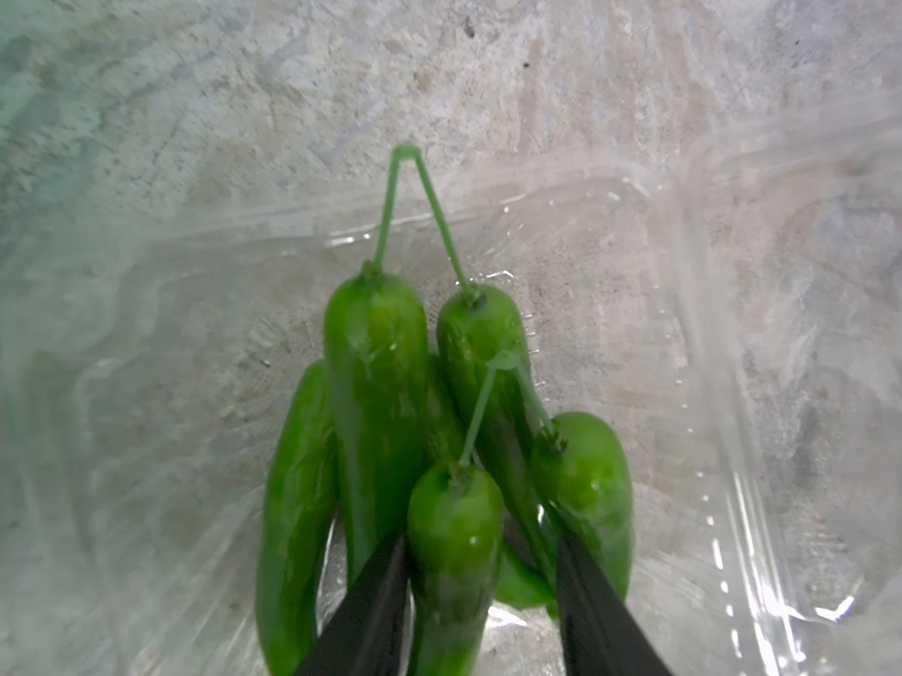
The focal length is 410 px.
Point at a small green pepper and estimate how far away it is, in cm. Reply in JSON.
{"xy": [301, 482], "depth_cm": 9.5}
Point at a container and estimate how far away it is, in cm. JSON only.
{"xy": [834, 392], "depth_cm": 19.0}
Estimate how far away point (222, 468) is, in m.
0.11
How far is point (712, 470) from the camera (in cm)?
16.6
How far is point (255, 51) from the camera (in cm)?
12.3
